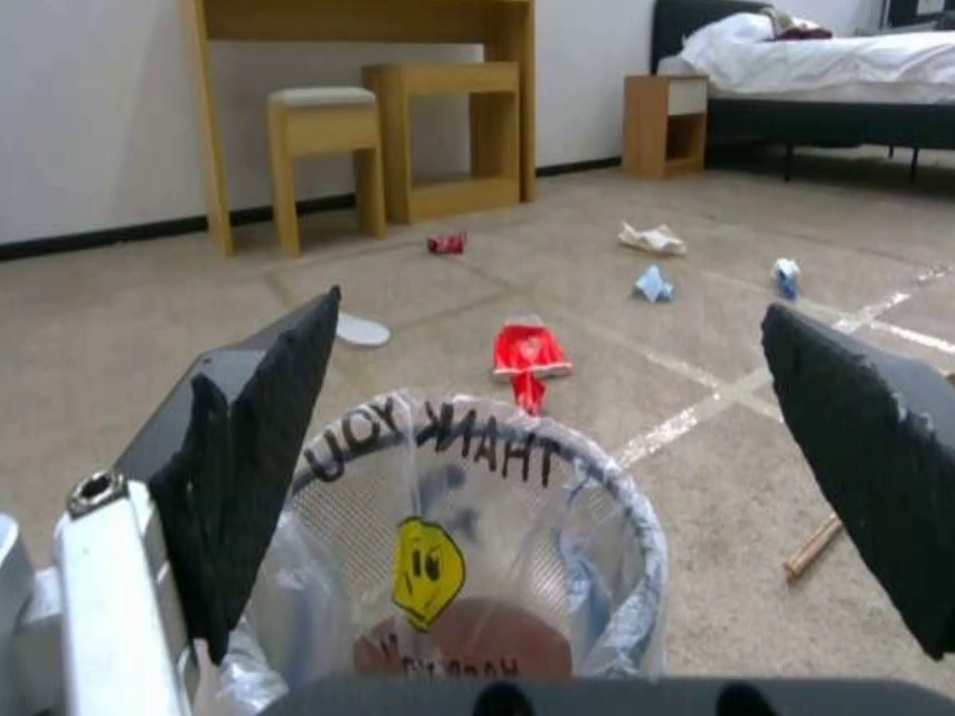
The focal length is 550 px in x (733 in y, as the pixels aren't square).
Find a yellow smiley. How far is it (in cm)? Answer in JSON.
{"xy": [428, 582], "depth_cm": 39.8}
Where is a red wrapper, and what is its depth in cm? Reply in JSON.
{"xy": [447, 244], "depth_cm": 187.5}
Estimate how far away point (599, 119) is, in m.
3.39
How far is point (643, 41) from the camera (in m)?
3.51
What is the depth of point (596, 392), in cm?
106.3
